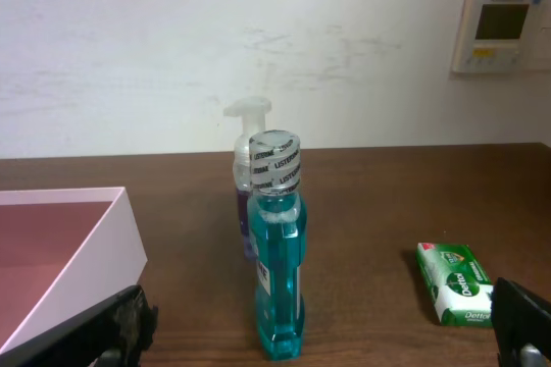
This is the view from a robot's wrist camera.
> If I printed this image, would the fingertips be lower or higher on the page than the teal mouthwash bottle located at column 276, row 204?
lower
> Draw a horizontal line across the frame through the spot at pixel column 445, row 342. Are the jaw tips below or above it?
above
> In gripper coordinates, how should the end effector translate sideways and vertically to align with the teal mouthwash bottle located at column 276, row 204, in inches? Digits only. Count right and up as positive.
(-0.8, -1.0)
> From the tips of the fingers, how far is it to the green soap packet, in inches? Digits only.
9.6
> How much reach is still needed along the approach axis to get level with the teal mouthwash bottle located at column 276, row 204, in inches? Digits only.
4.3
